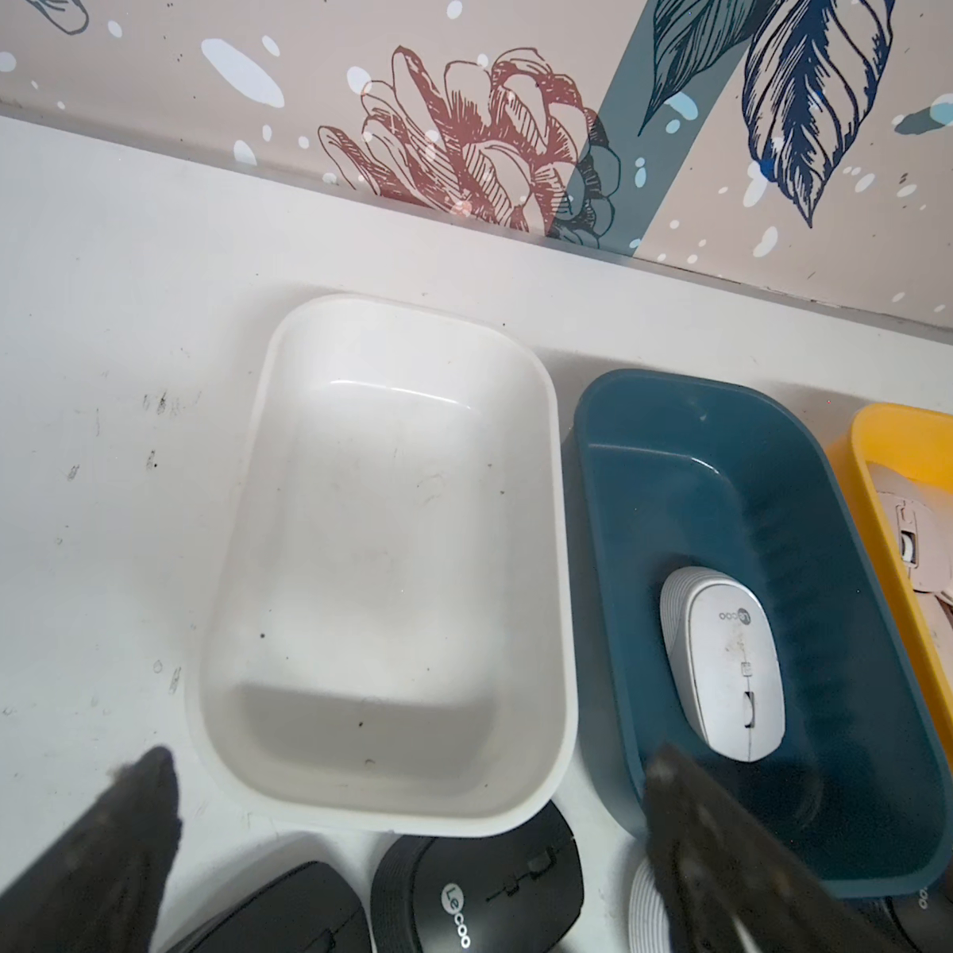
If x were measured leftward from the right edge, which of the matte black oval mouse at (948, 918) and the image centre would have the higher x, the object or the centre? Answer in JSON.

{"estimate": "the centre"}

Suppose a grasp at the current spot misses the matte black oval mouse. Seen from the camera, which side of the empty grasp is the matte black oval mouse on, left or right? Answer in JSON.

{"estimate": "right"}

